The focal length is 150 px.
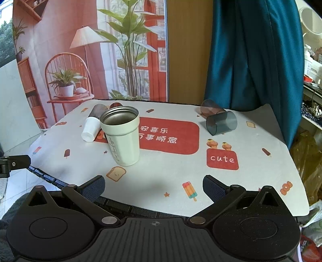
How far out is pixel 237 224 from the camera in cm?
4.9

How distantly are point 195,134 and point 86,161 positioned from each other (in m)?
0.372

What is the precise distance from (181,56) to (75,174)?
0.638 metres

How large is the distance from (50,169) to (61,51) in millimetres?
736

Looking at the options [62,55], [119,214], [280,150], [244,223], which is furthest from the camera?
[62,55]

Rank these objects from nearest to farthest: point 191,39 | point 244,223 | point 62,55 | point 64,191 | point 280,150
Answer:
point 244,223 < point 64,191 < point 280,150 < point 191,39 < point 62,55

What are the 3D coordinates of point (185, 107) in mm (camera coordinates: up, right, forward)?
(153, 129, 659)

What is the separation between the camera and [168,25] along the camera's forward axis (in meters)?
0.514

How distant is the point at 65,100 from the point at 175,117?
820 millimetres

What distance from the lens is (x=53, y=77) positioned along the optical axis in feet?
2.580

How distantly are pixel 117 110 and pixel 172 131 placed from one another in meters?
0.228

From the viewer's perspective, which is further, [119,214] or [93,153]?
[93,153]

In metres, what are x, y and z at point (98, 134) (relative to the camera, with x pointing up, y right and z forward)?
(0.027, -0.213, 0.525)

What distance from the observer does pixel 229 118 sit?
0.476 meters

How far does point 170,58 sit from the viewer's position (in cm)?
62.4

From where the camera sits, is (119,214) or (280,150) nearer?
(119,214)

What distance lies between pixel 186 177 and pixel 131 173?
14.8cm

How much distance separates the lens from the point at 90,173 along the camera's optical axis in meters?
0.402

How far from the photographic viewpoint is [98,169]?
411 mm

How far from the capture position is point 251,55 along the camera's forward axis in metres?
0.394

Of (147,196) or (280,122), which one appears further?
(280,122)

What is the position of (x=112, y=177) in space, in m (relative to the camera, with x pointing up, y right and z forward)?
(-0.097, -0.121, 0.389)

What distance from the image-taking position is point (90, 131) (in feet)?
1.540
